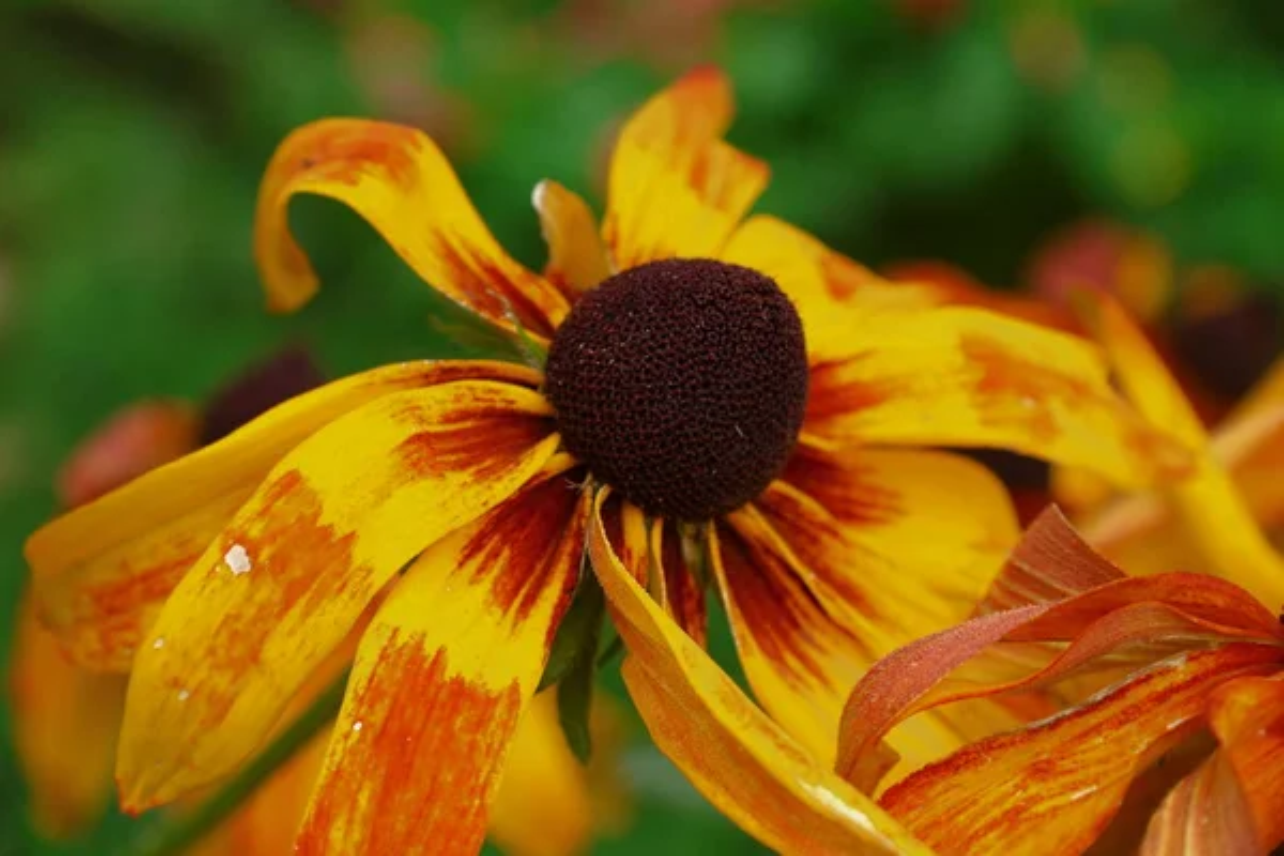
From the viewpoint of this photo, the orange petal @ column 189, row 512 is 21.7 cm away.
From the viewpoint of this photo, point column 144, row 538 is 21.7 cm away.
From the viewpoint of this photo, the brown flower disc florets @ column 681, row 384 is 22.7 cm away.
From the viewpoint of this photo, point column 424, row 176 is 24.1 cm away.
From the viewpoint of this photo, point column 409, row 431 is 21.8 cm away.
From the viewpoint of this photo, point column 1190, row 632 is 21.9 cm away.
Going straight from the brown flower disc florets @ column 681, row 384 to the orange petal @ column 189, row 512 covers 3.8 cm.
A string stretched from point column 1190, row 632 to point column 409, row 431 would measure 5.9 cm.
